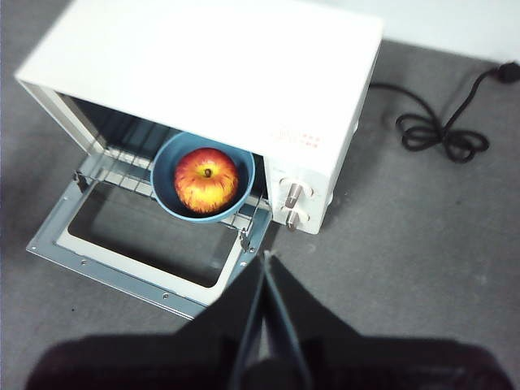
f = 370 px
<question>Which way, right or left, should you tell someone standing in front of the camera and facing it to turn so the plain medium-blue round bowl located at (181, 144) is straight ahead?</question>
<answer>Right</answer>
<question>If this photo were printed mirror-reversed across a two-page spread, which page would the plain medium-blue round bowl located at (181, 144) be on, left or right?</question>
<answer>Right</answer>
